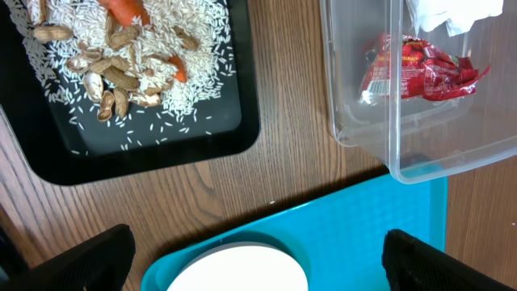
The fingertips would come level with the tray at [74, 156] after a forward move of 14.4 centimetres.
For the fingers to line up with the tray at [74, 156], the hand should shift 17.4 centimetres left.
